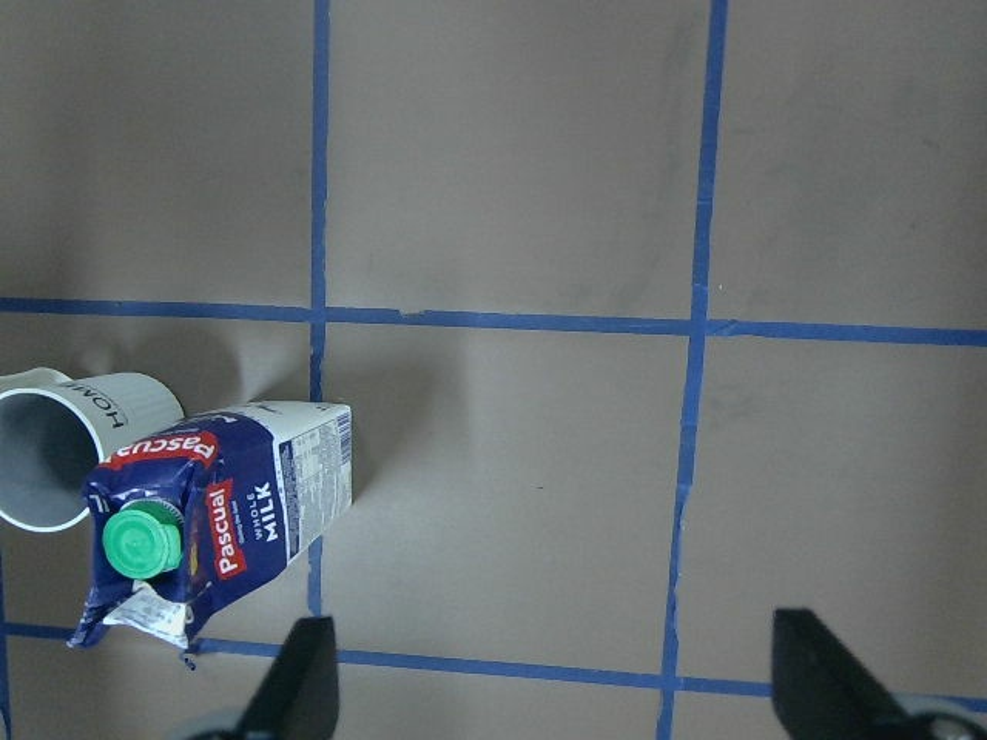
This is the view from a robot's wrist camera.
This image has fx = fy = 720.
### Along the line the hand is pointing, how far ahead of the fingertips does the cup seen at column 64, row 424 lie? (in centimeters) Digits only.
30.8

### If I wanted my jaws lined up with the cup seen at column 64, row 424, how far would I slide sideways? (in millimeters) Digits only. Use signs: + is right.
-296

